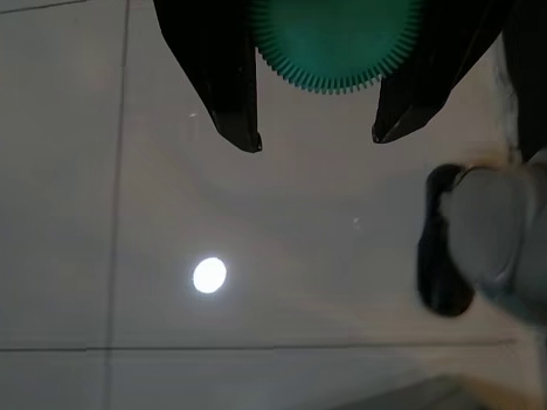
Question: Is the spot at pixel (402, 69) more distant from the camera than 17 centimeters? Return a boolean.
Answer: false

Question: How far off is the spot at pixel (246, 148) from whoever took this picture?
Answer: It's about 10.6 centimeters away.

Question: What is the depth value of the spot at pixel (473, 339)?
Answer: 52.6 centimeters or so.

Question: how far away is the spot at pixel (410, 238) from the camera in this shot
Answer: Depth: 56.5 centimeters.

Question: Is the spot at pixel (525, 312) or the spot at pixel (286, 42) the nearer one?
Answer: It looks like the spot at pixel (286, 42) is nearer.

